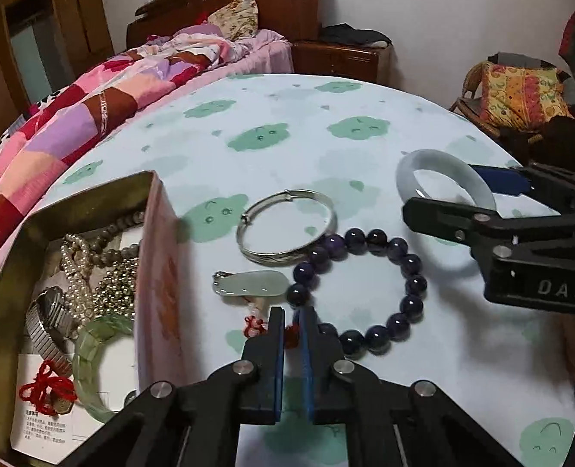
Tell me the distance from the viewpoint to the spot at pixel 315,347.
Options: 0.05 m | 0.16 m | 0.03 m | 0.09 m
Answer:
0.09 m
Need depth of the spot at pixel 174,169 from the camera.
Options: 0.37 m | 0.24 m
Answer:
0.24 m
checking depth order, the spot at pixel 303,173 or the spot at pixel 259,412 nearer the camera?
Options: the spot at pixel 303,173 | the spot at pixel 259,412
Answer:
the spot at pixel 259,412
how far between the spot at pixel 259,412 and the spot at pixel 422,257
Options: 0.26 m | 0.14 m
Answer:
0.14 m
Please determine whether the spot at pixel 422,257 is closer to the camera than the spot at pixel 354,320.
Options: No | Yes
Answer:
No
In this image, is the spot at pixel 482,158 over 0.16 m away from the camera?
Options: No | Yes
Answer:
Yes
